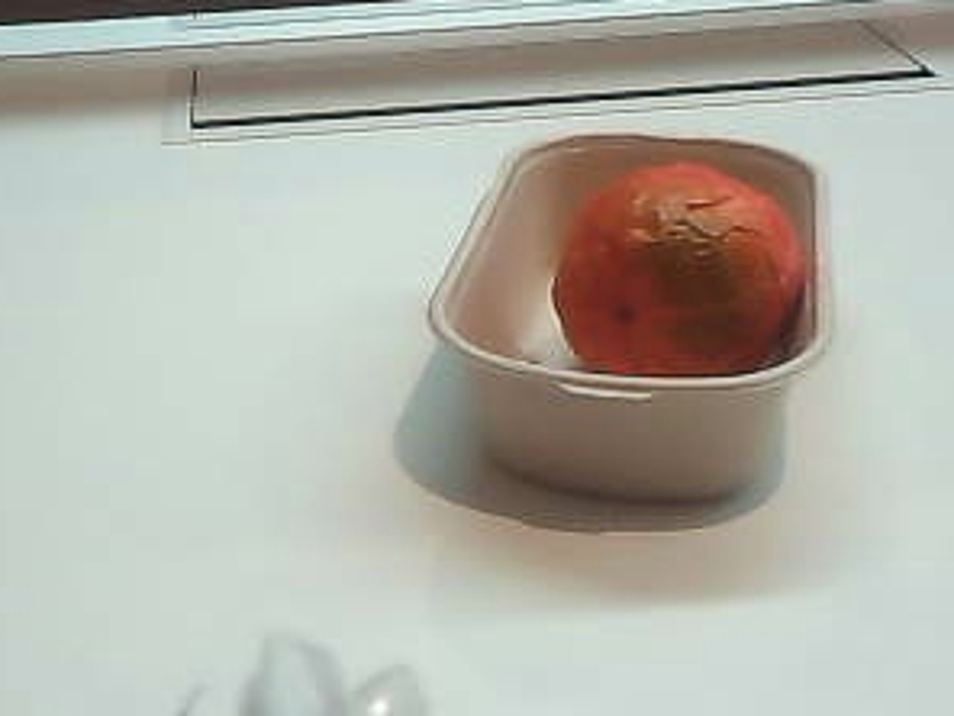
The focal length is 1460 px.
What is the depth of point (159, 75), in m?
0.79
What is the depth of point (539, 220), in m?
0.53
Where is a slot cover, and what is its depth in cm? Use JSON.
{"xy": [552, 75], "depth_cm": 75.8}
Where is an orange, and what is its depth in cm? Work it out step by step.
Location: (681, 269)
Edge pixels: (555, 269), (810, 269)
Apparent size = 810 - 555 = 255 px
True size ~ 7.4 cm
Distance from the camera = focal length * true size / apparent size = 1460 * 7.4 / 255 = 42.4 cm
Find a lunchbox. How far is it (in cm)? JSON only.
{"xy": [633, 414], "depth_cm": 38.4}
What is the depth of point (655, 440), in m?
0.39
